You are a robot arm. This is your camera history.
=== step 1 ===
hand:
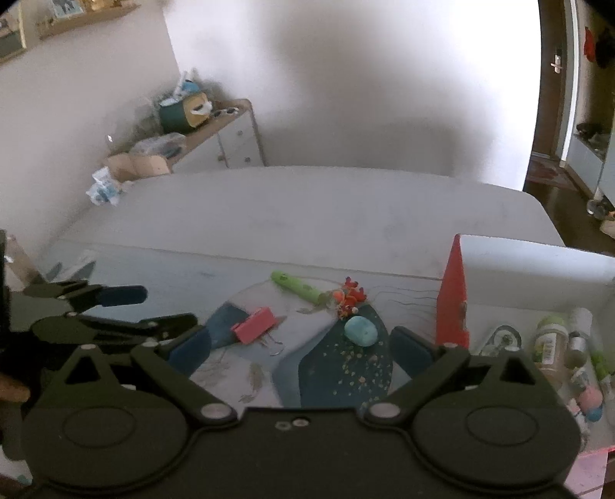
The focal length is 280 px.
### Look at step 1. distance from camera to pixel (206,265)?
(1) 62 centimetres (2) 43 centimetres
(2)

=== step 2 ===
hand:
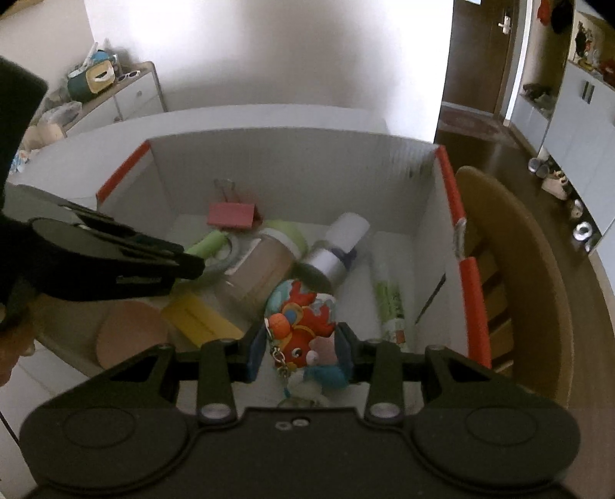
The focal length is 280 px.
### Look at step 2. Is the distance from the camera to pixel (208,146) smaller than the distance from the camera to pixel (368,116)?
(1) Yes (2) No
(1)

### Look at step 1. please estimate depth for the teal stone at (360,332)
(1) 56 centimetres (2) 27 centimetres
(2)

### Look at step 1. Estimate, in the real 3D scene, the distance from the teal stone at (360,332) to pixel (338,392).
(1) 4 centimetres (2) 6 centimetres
(2)

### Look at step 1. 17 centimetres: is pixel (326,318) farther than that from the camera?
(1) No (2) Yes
(2)

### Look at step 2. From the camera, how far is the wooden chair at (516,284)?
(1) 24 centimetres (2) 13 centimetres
(1)

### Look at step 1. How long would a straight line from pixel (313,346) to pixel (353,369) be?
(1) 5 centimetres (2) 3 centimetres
(1)

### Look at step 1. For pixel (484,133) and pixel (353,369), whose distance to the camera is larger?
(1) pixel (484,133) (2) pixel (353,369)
(1)

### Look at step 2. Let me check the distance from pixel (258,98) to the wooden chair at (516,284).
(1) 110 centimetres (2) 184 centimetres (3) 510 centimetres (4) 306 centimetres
(1)

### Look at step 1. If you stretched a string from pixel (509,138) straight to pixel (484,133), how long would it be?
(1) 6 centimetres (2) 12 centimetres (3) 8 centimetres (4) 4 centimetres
(2)

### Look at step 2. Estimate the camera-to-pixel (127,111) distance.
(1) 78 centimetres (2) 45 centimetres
(1)

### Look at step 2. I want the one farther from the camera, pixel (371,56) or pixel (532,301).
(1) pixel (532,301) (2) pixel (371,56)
(2)

